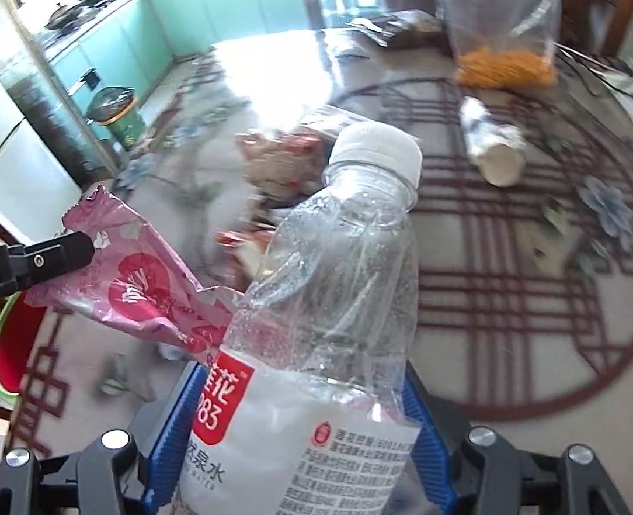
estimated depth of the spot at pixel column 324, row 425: 7.3cm
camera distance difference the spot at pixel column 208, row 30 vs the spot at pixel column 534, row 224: 197.7cm
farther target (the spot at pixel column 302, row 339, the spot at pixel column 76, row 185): the spot at pixel column 76, row 185
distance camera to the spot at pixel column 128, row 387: 26.3cm
